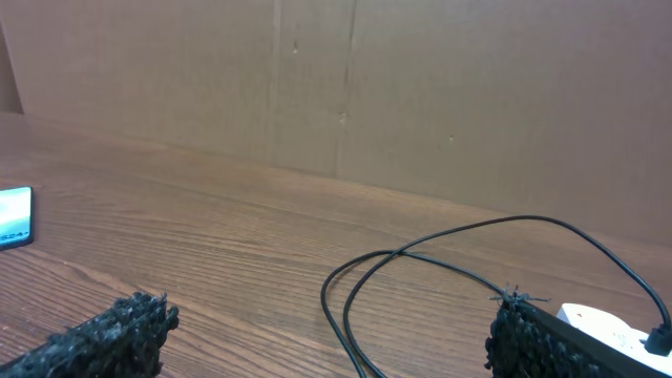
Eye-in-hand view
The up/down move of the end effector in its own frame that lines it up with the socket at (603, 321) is 190 mm down.
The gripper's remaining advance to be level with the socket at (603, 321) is 180 mm.
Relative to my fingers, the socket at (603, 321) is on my right.
